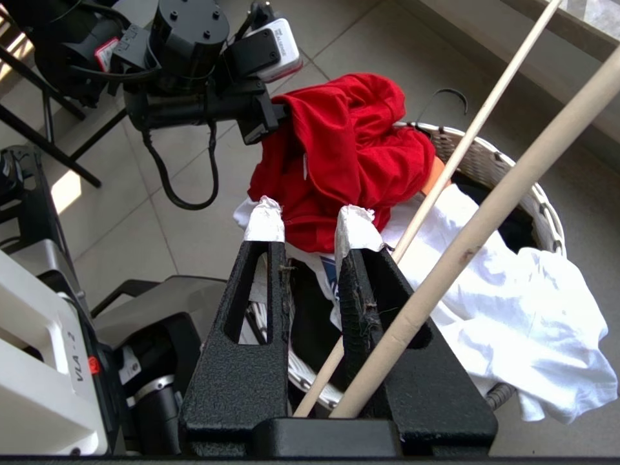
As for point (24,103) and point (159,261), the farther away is point (24,103).
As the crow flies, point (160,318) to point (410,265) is 46.1 centimetres.
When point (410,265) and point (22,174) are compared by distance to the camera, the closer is point (410,265).
